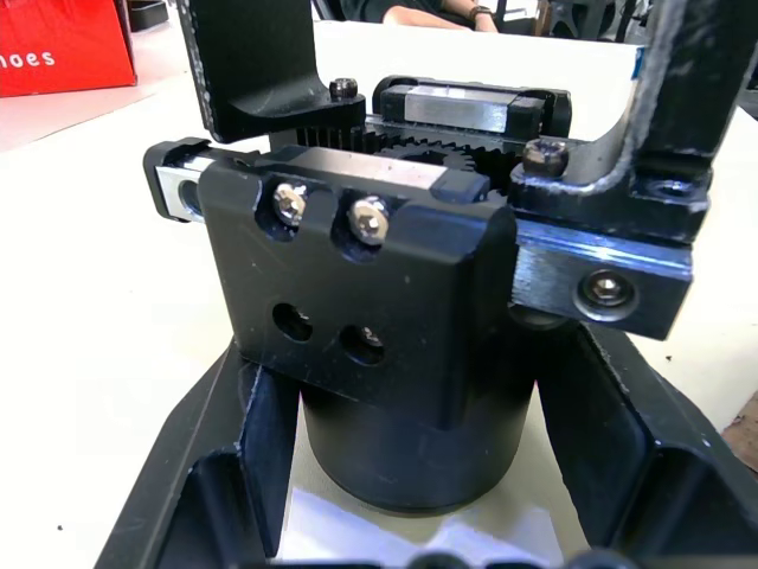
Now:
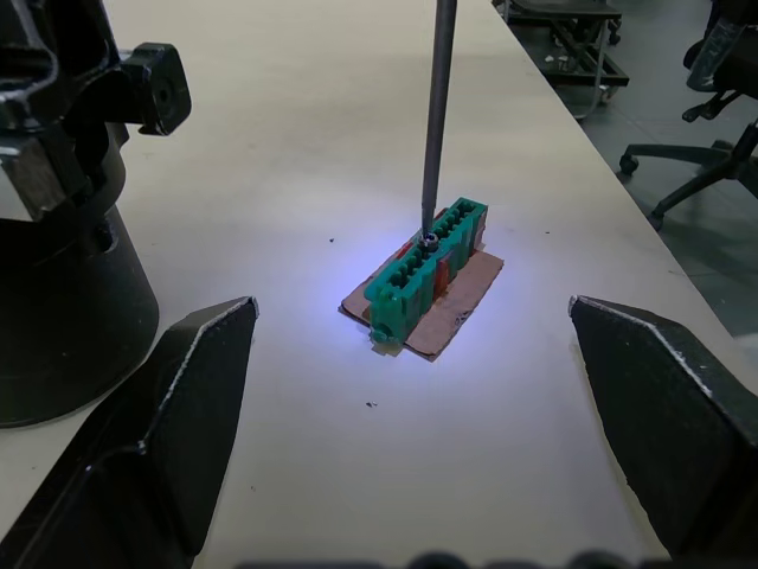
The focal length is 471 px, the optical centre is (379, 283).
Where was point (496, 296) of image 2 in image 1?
out of view
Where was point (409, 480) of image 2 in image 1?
out of view
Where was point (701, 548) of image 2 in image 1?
on the gripper
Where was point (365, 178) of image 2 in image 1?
hidden
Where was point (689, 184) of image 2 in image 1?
out of view
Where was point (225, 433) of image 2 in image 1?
on the gripper
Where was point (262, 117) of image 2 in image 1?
hidden
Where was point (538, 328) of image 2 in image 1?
out of view
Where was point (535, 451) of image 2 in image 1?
out of view
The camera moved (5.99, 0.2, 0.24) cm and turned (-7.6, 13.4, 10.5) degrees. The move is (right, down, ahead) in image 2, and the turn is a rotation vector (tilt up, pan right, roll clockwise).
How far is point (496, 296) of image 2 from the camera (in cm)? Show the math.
In image 1: out of view, so can't triangulate
Depth by eye ≈ 12.2 cm
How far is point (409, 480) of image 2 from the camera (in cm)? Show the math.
In image 1: out of view, so can't triangulate
Depth by eye ≈ 8.7 cm
